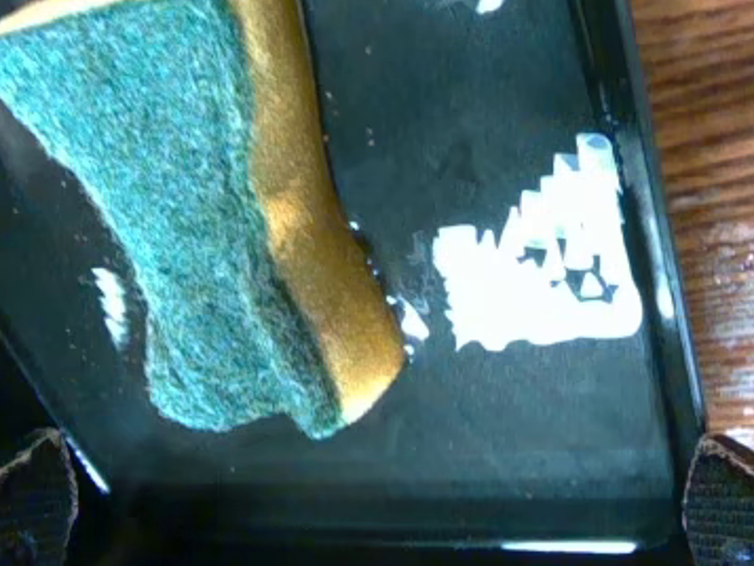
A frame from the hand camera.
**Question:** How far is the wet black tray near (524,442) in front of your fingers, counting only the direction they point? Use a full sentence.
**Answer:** Along where the gripper points, the separation between its tips and the wet black tray near (524,442) is 5.4 centimetres.

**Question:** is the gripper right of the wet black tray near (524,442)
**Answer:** no

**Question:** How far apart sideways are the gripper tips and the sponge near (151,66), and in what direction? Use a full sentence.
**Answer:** To line the gripper up with the sponge near (151,66), it needs to move 3.6 centimetres left.

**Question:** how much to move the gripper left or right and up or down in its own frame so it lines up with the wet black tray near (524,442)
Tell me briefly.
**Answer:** Move 3.5 centimetres right and 4.4 centimetres down.

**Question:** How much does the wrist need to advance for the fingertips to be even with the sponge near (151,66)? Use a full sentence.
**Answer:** The sponge near (151,66) lies ahead of the gripper tips, along the gripper axis, by 3.6 centimetres.

